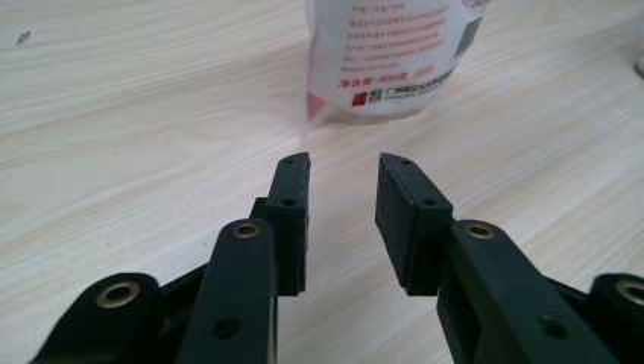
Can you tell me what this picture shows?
A black two-fingered gripper is held open over a light wood-grain surface, facing a whitish plastic package printed with red text.

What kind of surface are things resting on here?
They are resting on a pale surface with a light wood-grain pattern.

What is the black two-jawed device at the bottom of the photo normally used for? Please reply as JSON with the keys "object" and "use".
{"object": "gripper", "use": "grasping and holding objects"}

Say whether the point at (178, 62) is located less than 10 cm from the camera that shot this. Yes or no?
no

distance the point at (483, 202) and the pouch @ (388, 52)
9.4 cm

